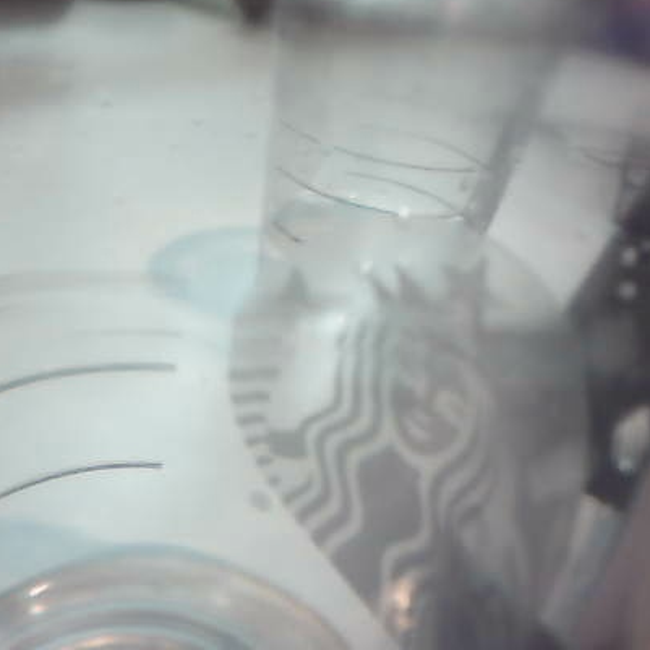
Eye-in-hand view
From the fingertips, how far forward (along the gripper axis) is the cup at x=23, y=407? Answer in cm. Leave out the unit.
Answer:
10.2
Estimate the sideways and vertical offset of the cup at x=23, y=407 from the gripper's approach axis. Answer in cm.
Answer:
left by 5.2, then down by 6.1
